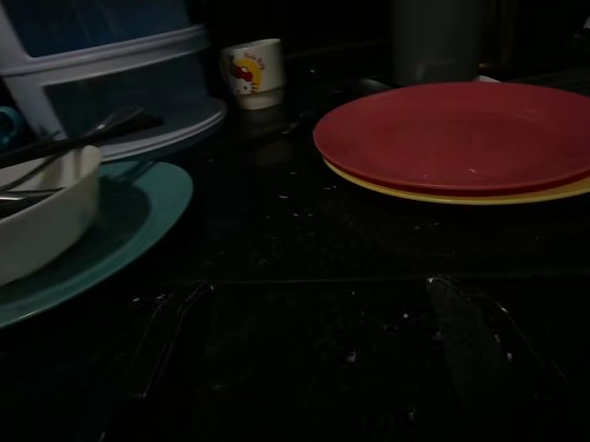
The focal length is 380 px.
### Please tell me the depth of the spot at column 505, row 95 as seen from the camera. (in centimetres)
The spot at column 505, row 95 appears at a camera distance of 35.1 cm.

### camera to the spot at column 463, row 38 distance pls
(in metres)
From the lens, the spot at column 463, row 38 is about 0.462 m away.

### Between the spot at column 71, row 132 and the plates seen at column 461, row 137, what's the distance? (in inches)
Straight-line distance, the spot at column 71, row 132 to the plates seen at column 461, row 137: 15.5 in.

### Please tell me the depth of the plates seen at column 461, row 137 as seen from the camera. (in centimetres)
From the lens, the plates seen at column 461, row 137 is about 32.9 cm away.

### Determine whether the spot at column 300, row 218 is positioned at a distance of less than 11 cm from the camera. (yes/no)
no

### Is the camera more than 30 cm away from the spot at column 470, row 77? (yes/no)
yes

